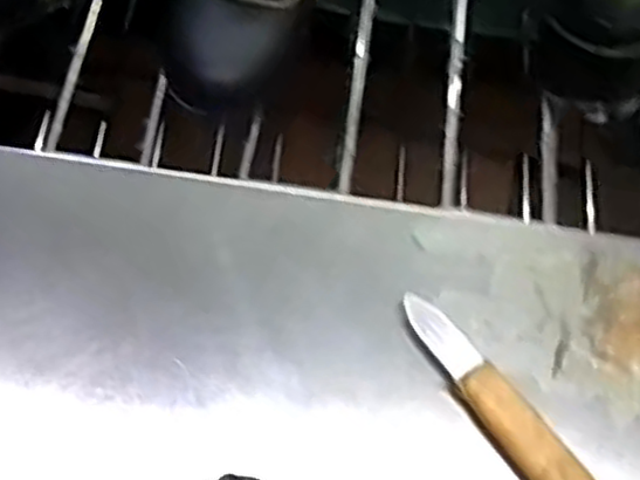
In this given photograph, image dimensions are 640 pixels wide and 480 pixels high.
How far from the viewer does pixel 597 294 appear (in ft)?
1.75

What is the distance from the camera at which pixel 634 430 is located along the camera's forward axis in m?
0.50

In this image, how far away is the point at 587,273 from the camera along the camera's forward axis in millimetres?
542

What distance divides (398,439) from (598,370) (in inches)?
4.90

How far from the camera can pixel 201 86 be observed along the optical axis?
0.56 metres

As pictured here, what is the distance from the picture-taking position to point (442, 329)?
1.633 feet

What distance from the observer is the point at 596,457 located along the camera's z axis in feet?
1.61

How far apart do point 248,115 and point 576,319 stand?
0.25 meters

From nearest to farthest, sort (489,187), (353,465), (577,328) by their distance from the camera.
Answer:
(353,465), (577,328), (489,187)

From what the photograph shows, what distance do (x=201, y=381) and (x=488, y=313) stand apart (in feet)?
0.58

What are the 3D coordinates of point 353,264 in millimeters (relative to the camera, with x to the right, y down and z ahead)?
(18, 15, 501)

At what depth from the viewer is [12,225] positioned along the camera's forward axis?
494mm

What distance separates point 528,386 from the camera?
499 mm

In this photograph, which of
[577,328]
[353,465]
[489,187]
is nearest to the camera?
[353,465]

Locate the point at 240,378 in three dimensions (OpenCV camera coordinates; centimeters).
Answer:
(-4.7, 8.1, 47.0)

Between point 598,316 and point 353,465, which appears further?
point 598,316

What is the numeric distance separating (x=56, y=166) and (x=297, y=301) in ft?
0.59

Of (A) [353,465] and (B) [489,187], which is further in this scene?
(B) [489,187]

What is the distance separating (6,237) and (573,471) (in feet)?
1.17

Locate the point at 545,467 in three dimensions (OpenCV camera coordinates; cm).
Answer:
(11.8, 12.4, 46.4)

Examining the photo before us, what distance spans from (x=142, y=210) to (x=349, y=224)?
130 millimetres

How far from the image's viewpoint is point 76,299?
47.8 centimetres
